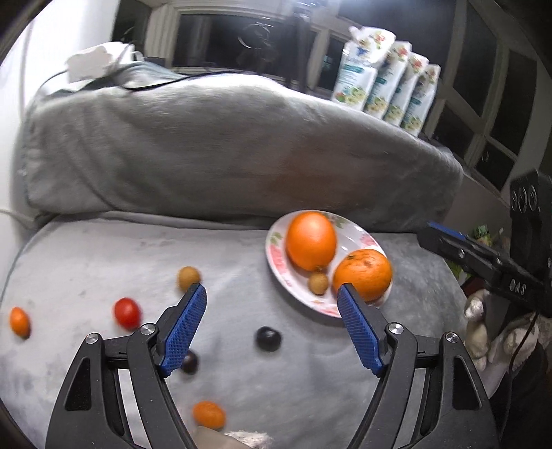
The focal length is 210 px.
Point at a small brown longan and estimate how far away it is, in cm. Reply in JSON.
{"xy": [317, 282], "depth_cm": 24.1}
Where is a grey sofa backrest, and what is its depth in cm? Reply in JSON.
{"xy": [224, 145], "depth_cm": 22.4}
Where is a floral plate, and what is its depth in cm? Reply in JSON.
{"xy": [276, 242], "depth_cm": 27.2}
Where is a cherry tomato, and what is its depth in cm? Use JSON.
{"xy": [127, 313], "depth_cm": 16.1}
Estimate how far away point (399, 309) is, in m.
0.252
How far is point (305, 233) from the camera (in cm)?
24.6
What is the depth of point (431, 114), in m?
0.953
